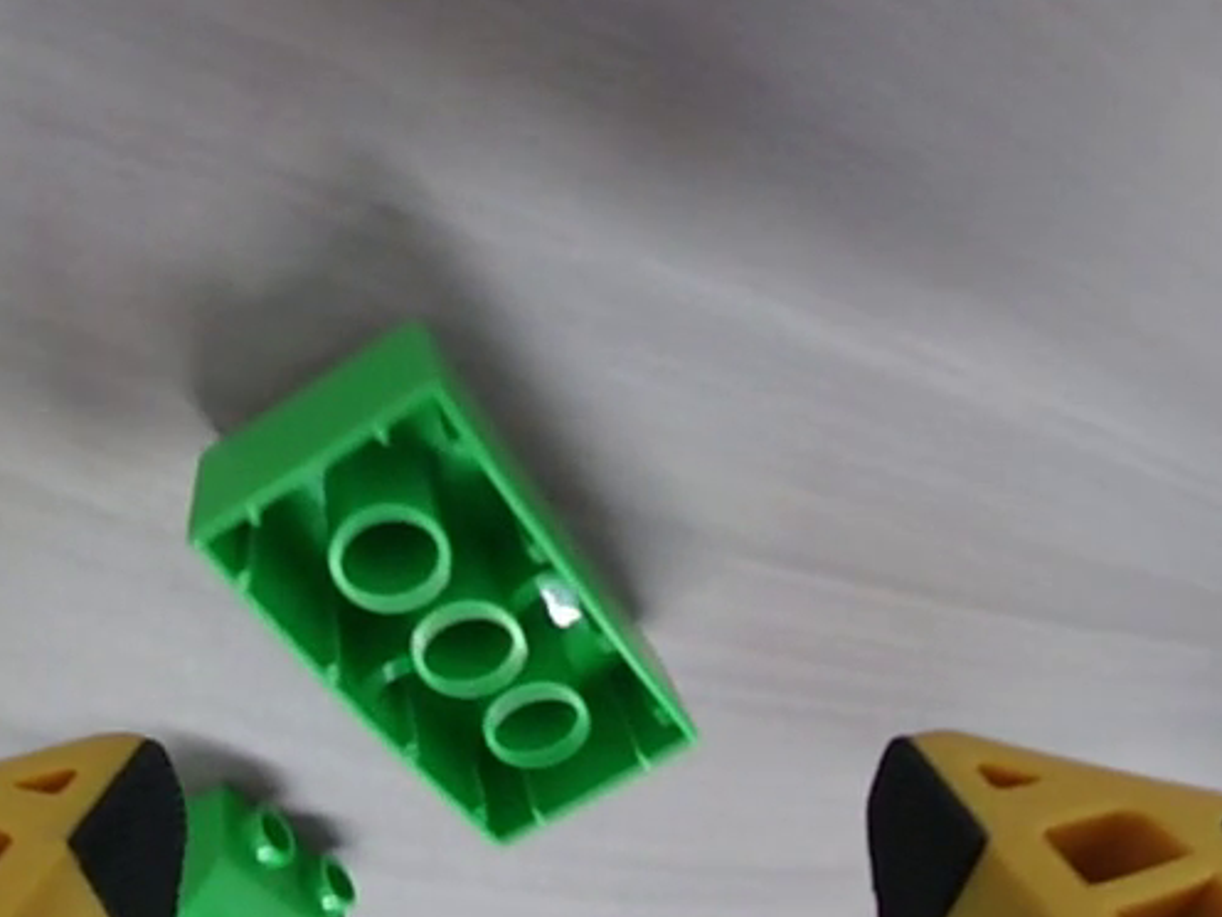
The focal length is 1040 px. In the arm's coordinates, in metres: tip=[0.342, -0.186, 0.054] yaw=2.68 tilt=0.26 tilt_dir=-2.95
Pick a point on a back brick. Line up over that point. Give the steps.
Back brick: at (437, 580)
Going straight down, the gripper lands at: (465, 675)
Error right in the picture ≈ -0.003 m
Error up in the picture ≈ 0.013 m
Picture right, in the arm's axes = (cos(yaw), sin(yaw)) = (cos(2.68), sin(2.68)) = (-0.895, 0.445)
Picture up, in the arm's axes = (-sin(yaw), cos(yaw)) = (-0.445, -0.895)
Move = error right × picture right + error up × picture up = -0.003 × (-0.895, 0.445) + 0.013 × (-0.445, -0.895) = (-0.003, -0.013) m
Target = tip + move = (0.342, -0.186) + (-0.003, -0.013) = (0.339, -0.199) m
Length of the move = √((-0.003)² + (-0.013)²) = 0.013 m
Already lined up (within 0.02 m)? 0.013 < 0.02, so yes
